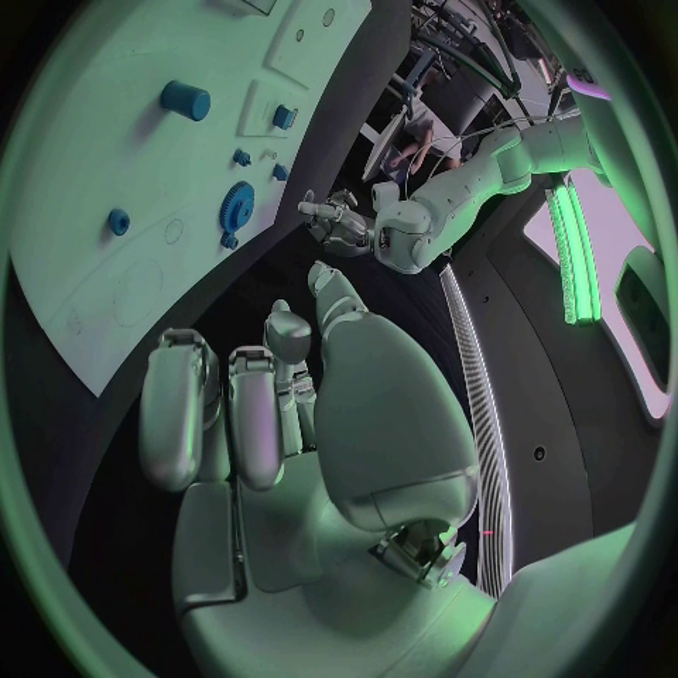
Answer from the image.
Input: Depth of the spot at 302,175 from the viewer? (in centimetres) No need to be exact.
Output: 38 centimetres
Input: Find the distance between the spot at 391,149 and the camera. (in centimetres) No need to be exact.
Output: 143 centimetres
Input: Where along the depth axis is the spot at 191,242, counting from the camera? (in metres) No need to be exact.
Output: 0.18 metres
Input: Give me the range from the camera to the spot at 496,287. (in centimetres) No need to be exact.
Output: 162 centimetres
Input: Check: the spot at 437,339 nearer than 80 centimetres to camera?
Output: nope
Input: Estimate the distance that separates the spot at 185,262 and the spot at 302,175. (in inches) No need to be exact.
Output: 13 inches
